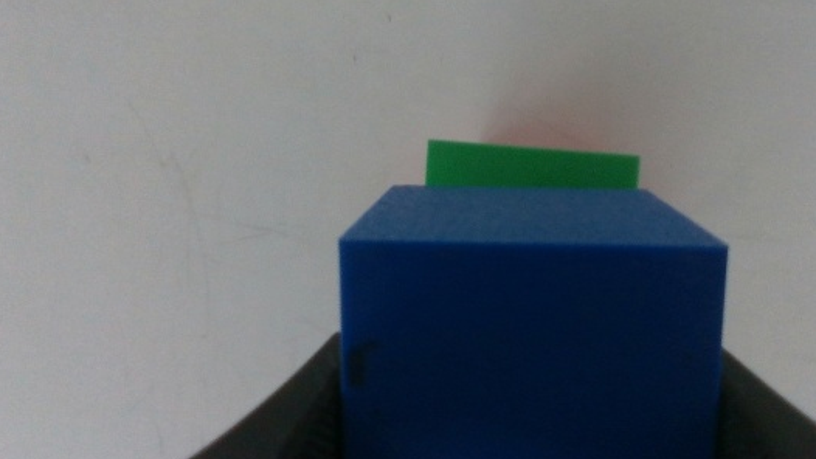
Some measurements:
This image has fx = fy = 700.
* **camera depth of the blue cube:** 0.10 m
